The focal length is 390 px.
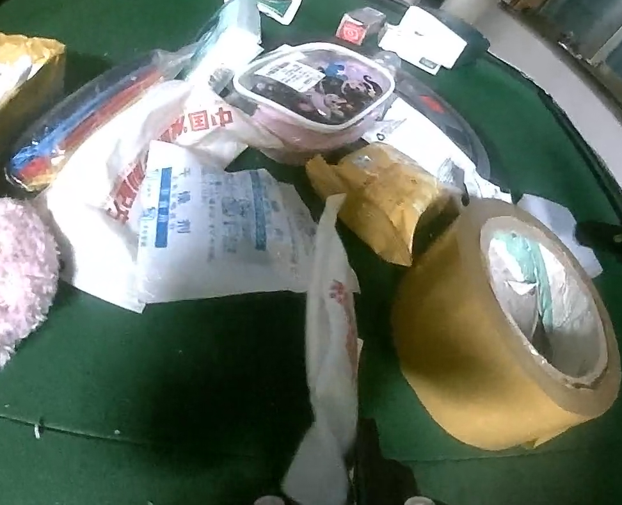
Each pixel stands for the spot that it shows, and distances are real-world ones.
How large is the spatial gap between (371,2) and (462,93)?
0.290 metres

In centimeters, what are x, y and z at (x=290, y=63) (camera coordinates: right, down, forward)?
(-1.3, -11.1, 21.2)

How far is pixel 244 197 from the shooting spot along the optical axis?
142 millimetres

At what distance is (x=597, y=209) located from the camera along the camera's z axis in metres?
0.411

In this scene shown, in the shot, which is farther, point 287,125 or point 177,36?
point 177,36

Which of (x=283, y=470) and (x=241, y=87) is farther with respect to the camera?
(x=241, y=87)

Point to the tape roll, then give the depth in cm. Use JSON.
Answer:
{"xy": [507, 335], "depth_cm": 11.9}

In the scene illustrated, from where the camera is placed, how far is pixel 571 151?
0.517 metres

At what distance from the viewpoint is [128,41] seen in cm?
24.0

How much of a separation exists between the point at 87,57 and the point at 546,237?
0.301 meters

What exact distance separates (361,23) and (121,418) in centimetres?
39.1

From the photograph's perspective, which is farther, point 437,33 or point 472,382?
point 437,33

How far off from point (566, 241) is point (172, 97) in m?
0.286

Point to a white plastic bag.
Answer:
(331, 342)

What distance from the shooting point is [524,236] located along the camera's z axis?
0.550ft

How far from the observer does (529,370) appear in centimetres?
11.3

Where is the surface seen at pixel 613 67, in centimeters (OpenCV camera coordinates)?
(125.7, -89.6, 120.3)

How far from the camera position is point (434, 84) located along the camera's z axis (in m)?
0.387

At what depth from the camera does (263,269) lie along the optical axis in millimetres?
136
